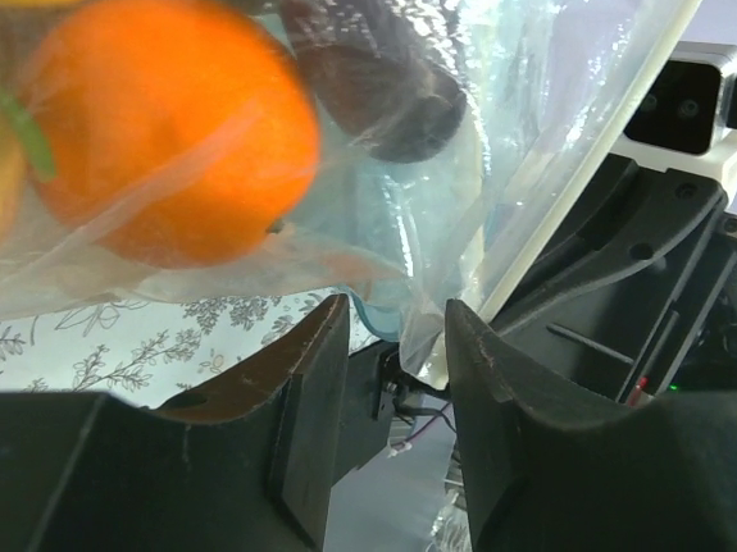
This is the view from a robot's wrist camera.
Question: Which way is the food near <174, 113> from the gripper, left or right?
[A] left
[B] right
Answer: A

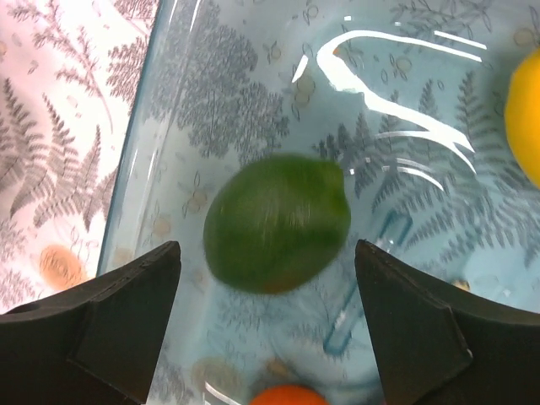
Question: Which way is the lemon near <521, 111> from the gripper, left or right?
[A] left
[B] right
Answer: B

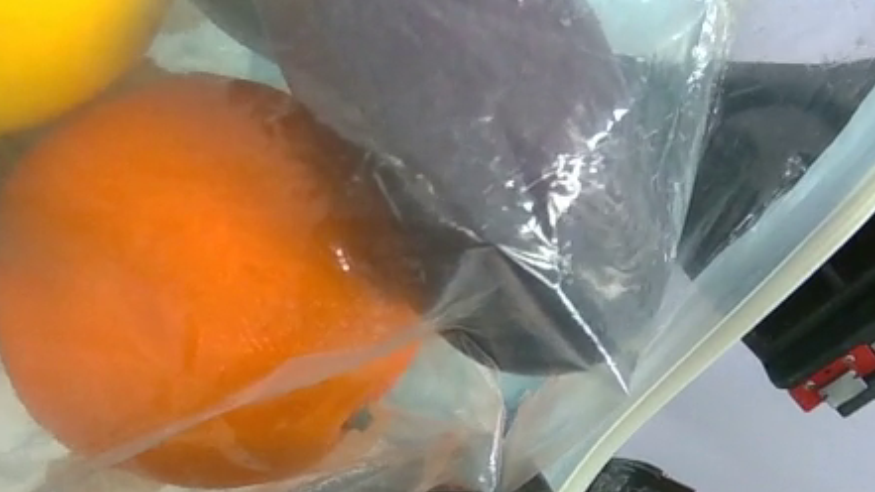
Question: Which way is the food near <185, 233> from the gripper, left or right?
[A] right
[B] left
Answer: B

